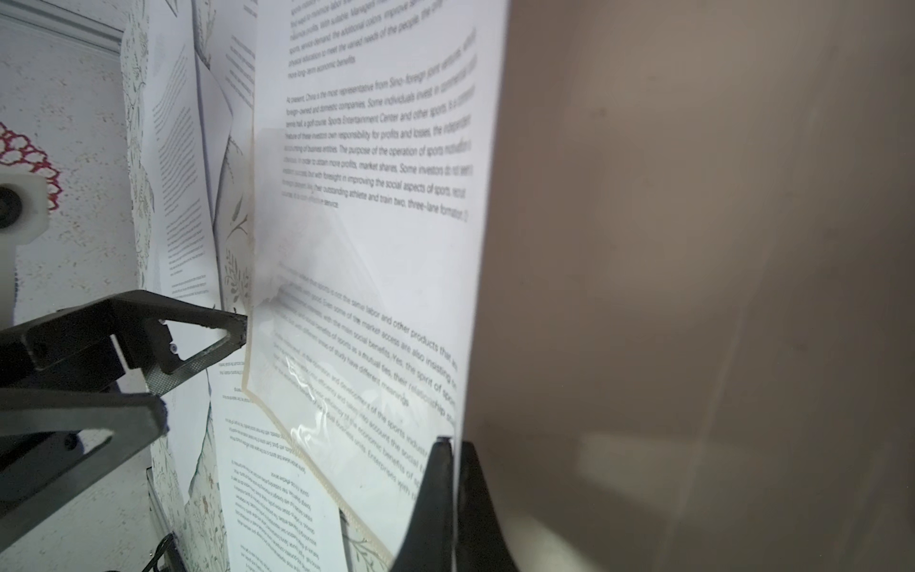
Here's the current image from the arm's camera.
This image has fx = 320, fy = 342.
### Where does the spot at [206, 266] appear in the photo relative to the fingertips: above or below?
above

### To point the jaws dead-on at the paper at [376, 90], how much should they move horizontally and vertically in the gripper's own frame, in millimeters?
25 millimeters to the left / 92 millimeters up

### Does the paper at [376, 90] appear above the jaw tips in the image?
yes

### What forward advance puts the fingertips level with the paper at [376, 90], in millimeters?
66 millimeters

